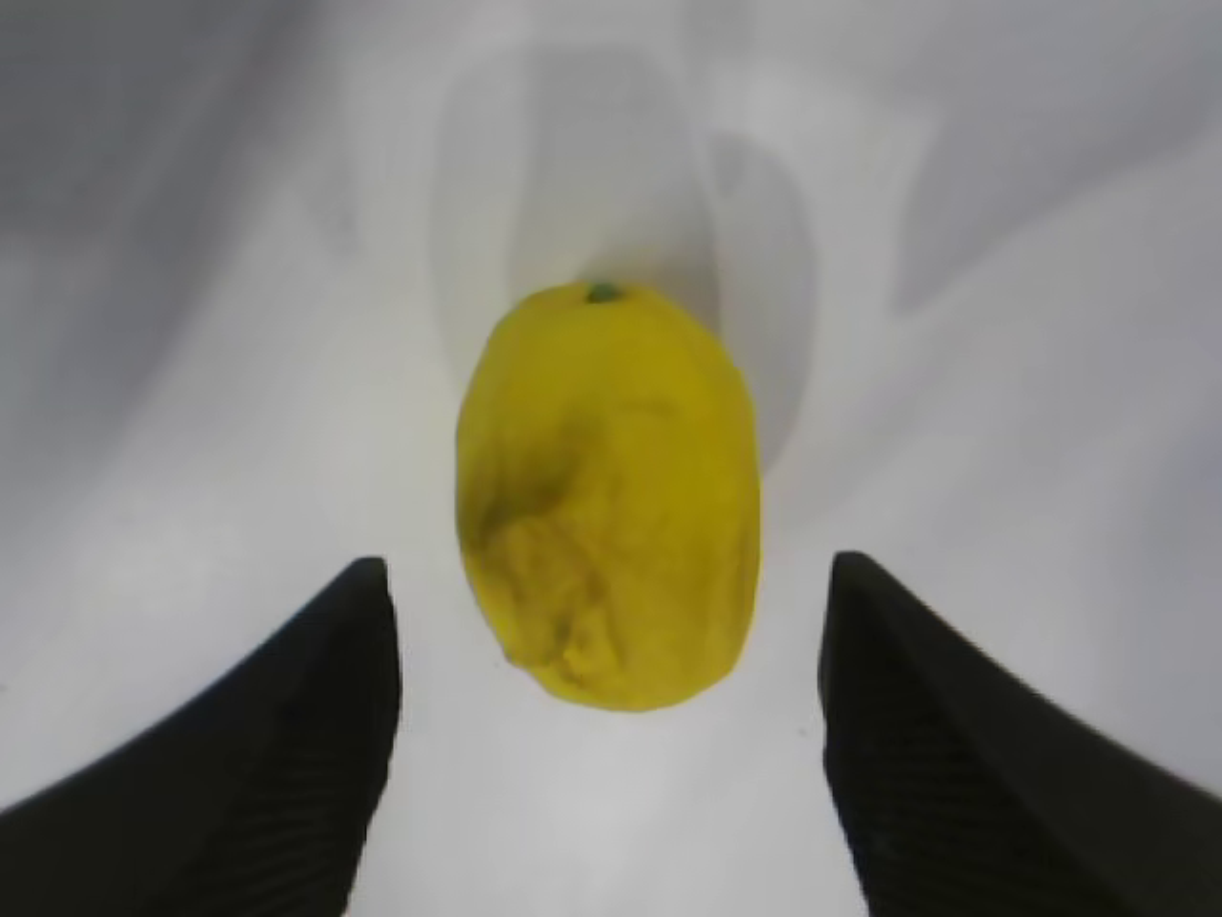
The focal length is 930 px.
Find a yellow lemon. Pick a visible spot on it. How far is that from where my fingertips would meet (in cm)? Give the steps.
Where the fingertips would meet: pixel (606, 619), depth: about 12.1 cm
Yellow lemon: pixel (608, 472), depth: about 12.3 cm
Forward = object depth - fingertip depth = 12.3 - 12.1 = 0.2 cm
Right of the fingertips: about 0.0 cm
Down from the fingertips: about -1.9 cm
Total distance = sqrt(forward^2 + right^2 + down^2) = sqrt(0.2^2 + 0.0^2 + (-1.9)^2) = 1.9 cm
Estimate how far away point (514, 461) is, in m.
0.12
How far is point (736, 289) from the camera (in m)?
0.16
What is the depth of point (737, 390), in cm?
13.5
